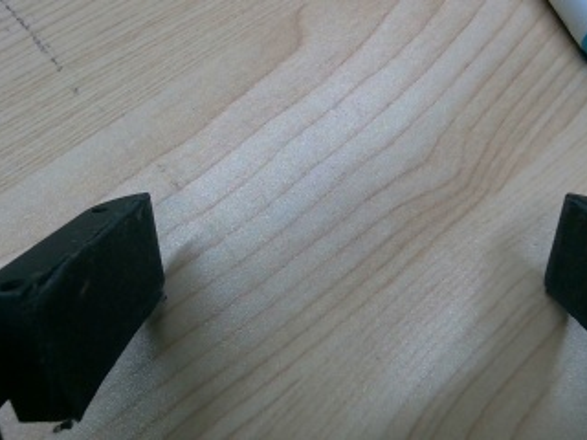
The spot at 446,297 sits 92 millimeters from the camera.
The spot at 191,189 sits 107 millimeters from the camera.
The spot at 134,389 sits 90 millimeters from the camera.
